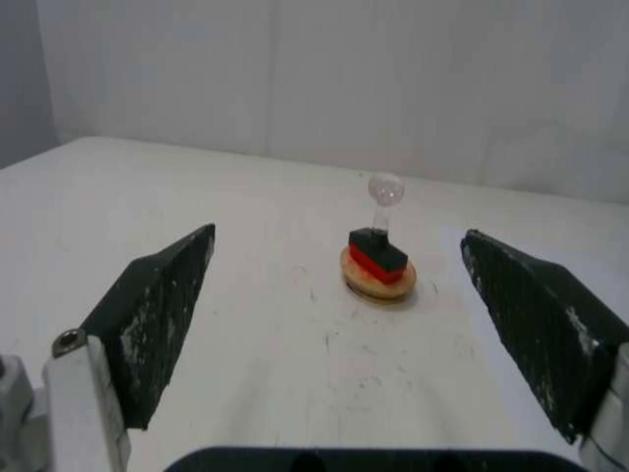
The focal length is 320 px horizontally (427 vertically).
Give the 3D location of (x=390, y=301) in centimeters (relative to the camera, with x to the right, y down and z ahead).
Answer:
(8.0, 5.2, 33.9)

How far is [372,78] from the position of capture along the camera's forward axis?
58.7cm

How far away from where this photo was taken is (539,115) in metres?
0.589

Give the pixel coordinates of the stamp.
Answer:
(378, 245)

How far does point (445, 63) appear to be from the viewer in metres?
0.572

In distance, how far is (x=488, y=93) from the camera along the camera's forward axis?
22.97 inches

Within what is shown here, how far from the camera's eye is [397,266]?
326 mm

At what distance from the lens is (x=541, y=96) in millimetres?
579

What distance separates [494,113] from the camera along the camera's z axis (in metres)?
0.593

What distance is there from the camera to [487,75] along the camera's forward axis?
0.574 meters

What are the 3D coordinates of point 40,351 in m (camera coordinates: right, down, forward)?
(-0.203, 0.064, 0.234)
